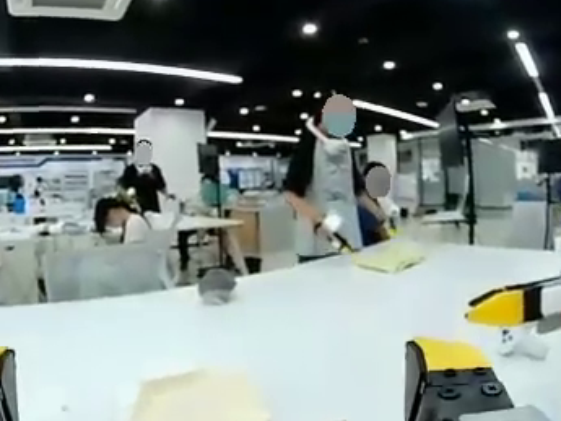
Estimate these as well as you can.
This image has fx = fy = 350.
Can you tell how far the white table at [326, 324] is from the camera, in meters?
0.85 metres.
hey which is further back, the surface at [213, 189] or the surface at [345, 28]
The surface at [213, 189].
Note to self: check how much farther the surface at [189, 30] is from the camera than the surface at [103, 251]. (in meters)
1.96 metres.
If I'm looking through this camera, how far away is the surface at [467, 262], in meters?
1.36 metres.
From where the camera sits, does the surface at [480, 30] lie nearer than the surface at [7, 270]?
No.
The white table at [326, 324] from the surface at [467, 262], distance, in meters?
0.88 metres.
